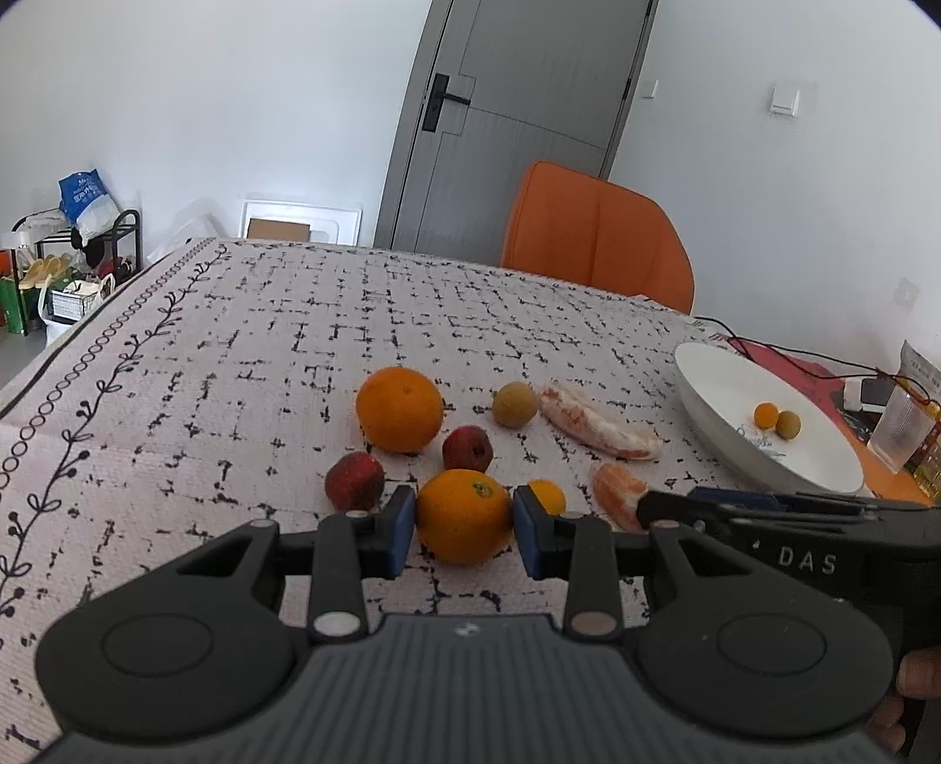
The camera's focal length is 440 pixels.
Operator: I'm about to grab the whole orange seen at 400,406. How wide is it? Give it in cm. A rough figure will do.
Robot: roughly 4cm
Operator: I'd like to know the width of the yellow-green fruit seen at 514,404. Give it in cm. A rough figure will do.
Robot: roughly 3cm
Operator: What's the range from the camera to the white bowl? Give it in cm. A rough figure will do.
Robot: roughly 36cm
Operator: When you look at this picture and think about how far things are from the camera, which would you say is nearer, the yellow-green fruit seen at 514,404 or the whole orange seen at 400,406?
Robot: the whole orange
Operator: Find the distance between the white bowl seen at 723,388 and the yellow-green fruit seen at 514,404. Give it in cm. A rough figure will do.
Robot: roughly 24cm
